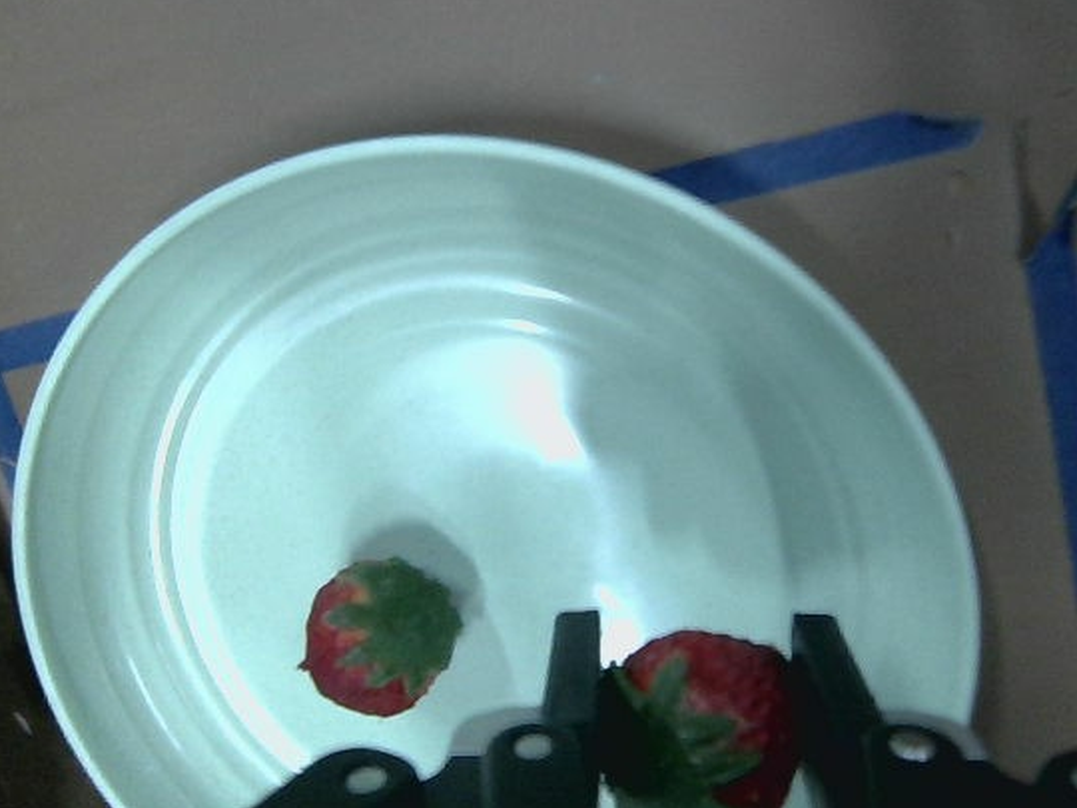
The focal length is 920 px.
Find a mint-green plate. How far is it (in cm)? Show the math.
Location: (495, 362)
Endpoints: (17, 536), (905, 391)
Size in pixels = sqrt((905 - 17)^2 + (536 - 391)^2) = 900 px
Real size: about 17.8 cm
Depth = focal length * real size / size in pixels = 920 * 17.8 / 900 = 18.2 cm
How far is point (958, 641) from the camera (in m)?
0.18
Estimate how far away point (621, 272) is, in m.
0.18
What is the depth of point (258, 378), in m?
0.20
